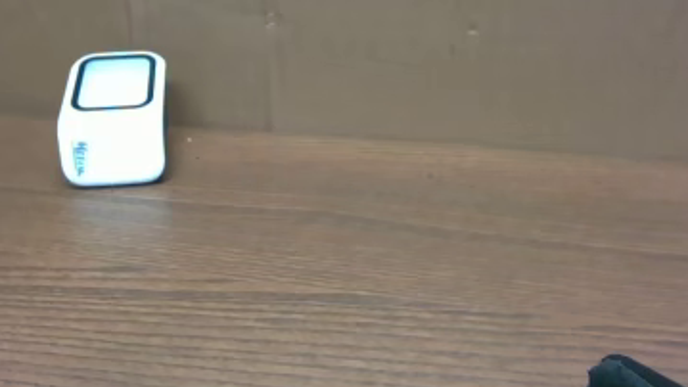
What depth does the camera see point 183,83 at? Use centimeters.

About 64.5cm

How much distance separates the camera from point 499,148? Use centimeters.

About 62.3cm

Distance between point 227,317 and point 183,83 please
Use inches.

About 13.2in

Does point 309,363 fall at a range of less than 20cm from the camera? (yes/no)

No

